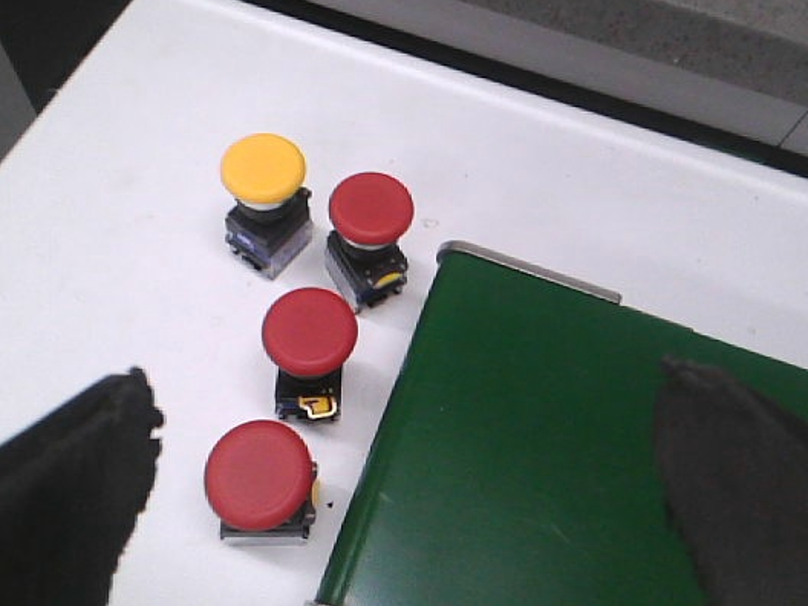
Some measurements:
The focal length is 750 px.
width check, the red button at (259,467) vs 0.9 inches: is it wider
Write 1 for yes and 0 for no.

1

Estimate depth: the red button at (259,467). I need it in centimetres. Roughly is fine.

~27 centimetres

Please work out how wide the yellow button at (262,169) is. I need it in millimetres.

~37 millimetres

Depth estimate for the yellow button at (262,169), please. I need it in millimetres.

~333 millimetres

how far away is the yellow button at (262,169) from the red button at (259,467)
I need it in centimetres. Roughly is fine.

~13 centimetres

